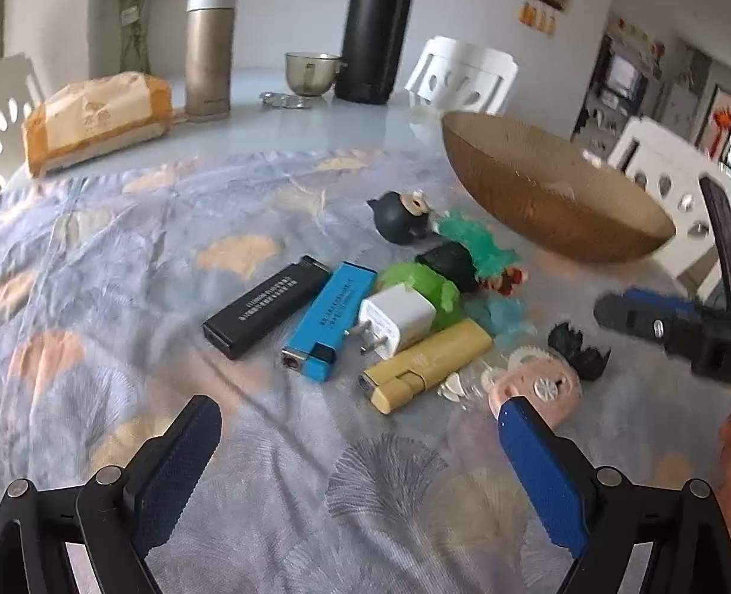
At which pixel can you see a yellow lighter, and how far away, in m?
(426, 365), 0.174 m

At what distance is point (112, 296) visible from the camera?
0.180m

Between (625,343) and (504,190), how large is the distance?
15.2 cm

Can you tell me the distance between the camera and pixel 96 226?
224 millimetres

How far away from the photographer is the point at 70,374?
0.450ft

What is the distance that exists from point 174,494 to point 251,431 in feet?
0.235

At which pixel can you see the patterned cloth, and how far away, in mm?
(93, 269), 192 mm

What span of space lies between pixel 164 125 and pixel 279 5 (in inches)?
27.43

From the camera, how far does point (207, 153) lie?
346 mm

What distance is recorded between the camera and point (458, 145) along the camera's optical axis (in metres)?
0.275

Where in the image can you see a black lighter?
[265,308]

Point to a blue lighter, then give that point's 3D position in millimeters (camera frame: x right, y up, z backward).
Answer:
(328, 320), at (-19, -12, -184)

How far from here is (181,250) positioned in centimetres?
22.2

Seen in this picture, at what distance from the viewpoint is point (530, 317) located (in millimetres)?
232

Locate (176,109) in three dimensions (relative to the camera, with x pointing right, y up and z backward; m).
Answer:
(-0.282, 0.284, -0.446)

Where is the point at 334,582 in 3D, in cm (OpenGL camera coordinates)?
(-1.0, -10.3, -10.3)

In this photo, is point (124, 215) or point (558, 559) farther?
point (124, 215)

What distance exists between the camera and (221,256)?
225mm

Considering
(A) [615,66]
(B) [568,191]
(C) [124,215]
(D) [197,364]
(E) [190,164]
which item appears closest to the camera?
(D) [197,364]

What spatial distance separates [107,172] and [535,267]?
41.8 centimetres

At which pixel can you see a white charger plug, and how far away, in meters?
(393, 320), 0.173 meters

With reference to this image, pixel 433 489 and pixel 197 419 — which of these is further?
pixel 433 489
